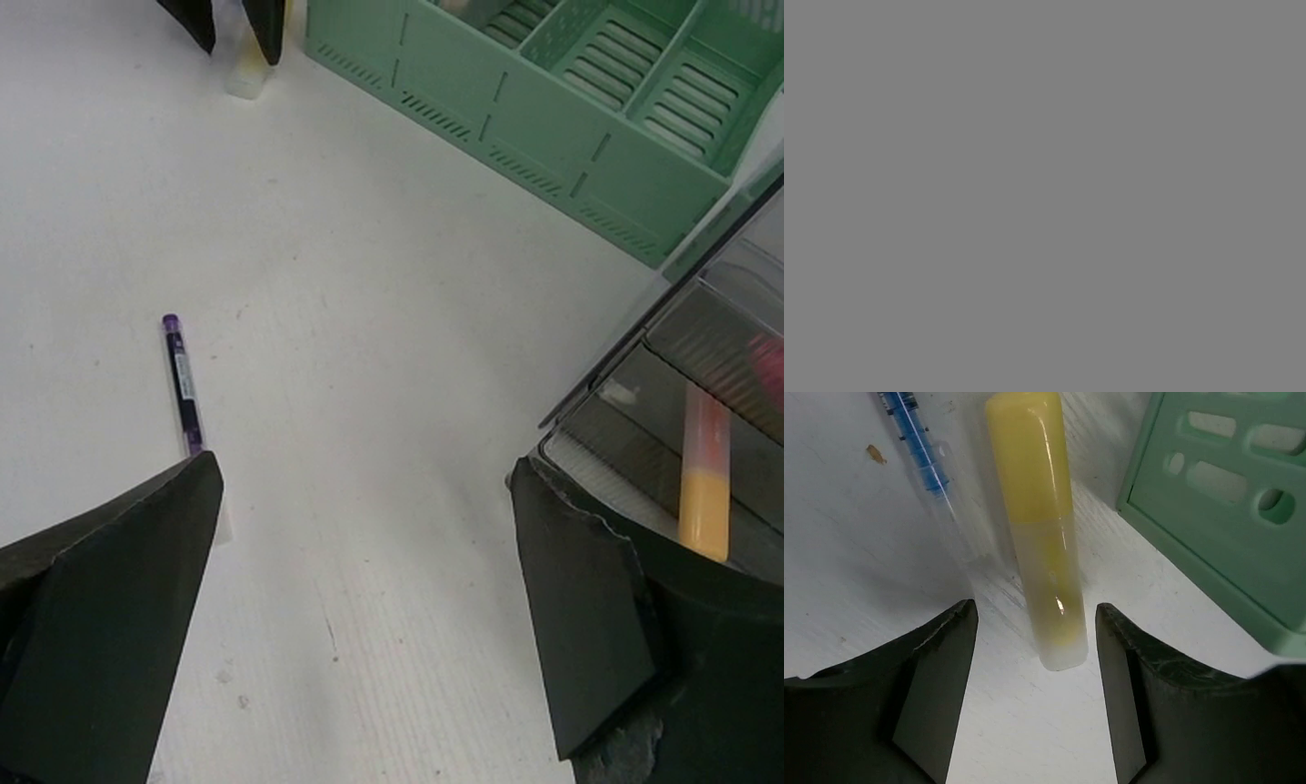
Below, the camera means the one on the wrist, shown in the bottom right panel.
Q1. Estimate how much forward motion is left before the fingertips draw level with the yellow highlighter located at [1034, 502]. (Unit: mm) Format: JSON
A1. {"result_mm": 10}

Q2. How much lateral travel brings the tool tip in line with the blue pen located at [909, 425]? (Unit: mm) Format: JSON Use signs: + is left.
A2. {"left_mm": 39}

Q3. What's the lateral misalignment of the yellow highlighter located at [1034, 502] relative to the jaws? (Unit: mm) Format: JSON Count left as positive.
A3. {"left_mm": -1}

